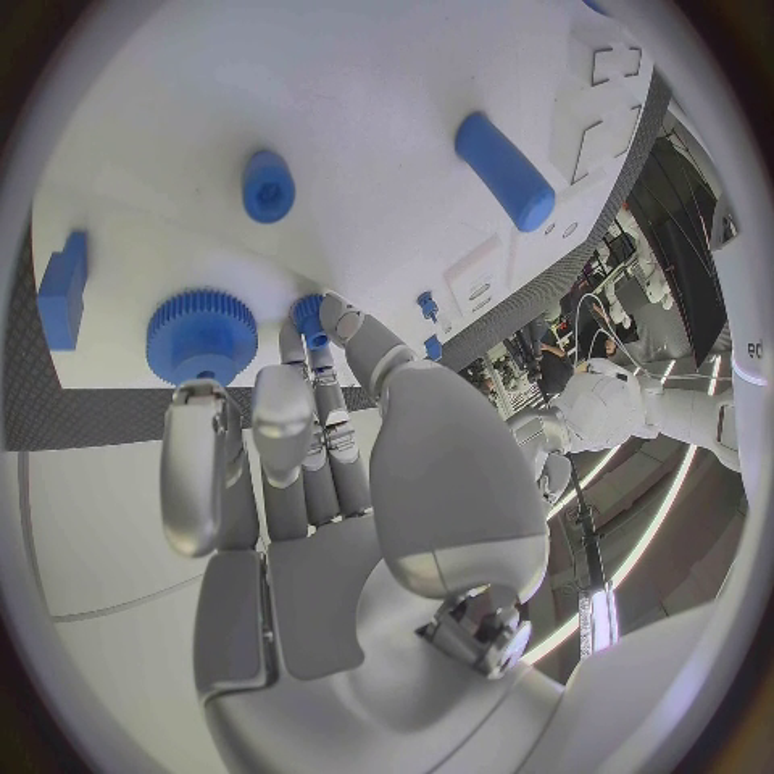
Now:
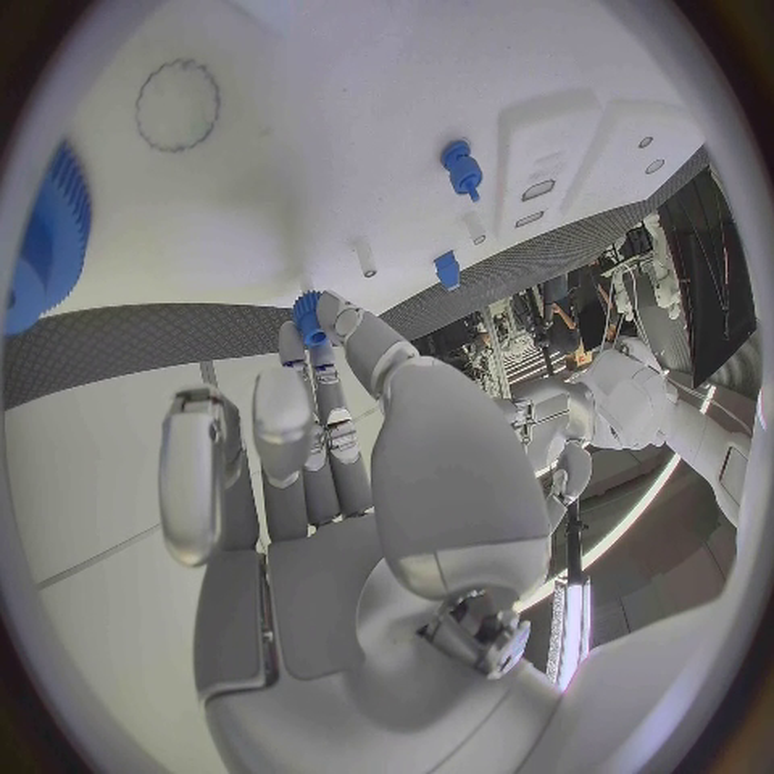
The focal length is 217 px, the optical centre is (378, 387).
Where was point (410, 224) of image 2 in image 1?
[403, 332]
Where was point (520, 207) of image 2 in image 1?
[470, 303]
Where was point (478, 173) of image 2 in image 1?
[434, 308]
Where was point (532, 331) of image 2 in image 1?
[526, 368]
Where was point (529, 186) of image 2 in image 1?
[472, 293]
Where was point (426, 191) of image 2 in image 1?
[410, 315]
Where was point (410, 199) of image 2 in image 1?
[401, 321]
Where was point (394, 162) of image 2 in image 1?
[391, 311]
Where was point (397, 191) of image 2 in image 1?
[394, 321]
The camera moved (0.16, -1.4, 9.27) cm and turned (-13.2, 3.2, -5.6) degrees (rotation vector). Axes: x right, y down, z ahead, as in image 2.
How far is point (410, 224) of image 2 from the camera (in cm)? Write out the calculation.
Match in image 1: (403, 332)
Lens distortion: too large to triangulate
Estimated depth ~ 12.3 cm
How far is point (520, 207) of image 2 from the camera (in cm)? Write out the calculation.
Match in image 1: (470, 303)
Lens distortion: too large to triangulate
Estimated depth ~ 11.0 cm
